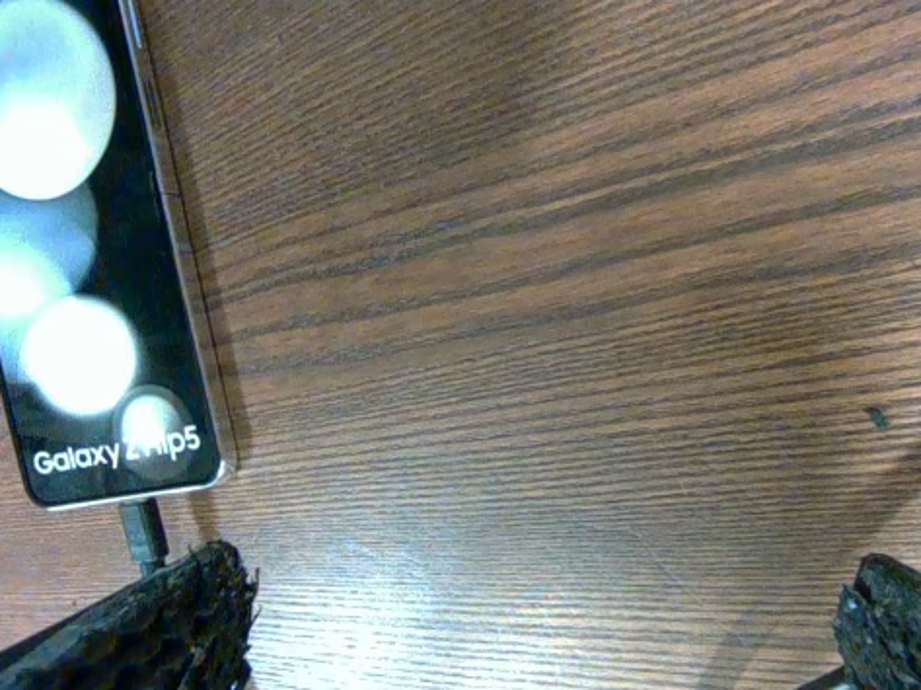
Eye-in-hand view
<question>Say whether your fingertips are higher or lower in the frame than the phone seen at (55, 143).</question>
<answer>Lower</answer>
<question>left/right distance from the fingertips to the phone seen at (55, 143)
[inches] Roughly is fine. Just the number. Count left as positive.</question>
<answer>+6</answer>
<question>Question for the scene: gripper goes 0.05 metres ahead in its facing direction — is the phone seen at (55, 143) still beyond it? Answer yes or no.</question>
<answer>Yes</answer>
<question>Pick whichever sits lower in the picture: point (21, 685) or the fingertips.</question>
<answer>Point (21, 685)</answer>
